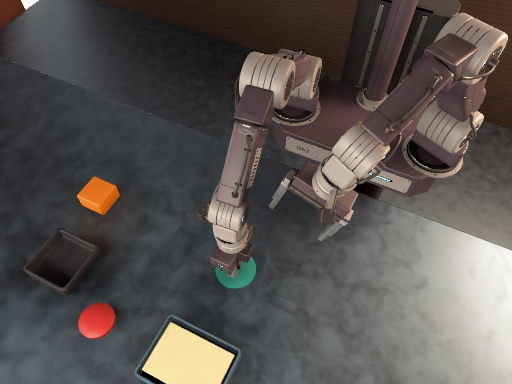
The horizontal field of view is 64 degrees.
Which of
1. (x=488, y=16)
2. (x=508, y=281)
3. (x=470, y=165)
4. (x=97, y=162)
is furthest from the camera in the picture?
(x=470, y=165)

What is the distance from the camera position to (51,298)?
0.964 m

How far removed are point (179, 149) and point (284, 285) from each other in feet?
1.716

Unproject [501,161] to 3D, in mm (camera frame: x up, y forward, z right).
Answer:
(171, 2294, 1376)

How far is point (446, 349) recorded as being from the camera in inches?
35.69

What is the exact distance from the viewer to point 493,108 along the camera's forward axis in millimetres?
2387

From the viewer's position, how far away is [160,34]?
2.939 metres

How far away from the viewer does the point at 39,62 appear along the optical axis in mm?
2746

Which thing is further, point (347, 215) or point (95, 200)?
point (95, 200)

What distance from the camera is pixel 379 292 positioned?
98.1 cm

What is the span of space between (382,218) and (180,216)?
542 millimetres

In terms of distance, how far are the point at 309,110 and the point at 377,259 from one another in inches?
16.65

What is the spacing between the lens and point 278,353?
898mm

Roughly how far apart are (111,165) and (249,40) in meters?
1.915

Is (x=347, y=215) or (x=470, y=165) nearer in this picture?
(x=347, y=215)

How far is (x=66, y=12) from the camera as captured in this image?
3085 millimetres

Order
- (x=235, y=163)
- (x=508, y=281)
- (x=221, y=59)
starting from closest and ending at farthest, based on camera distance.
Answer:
(x=235, y=163) < (x=508, y=281) < (x=221, y=59)

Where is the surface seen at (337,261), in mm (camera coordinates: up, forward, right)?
(-174, 1026, 204)

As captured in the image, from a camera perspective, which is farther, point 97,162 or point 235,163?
point 97,162

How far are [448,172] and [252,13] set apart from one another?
2044 millimetres

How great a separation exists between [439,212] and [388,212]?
45.06 inches

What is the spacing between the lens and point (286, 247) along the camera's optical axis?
1.047 metres

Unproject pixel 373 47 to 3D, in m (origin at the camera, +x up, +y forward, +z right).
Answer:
(0.372, 1.054, 0.302)
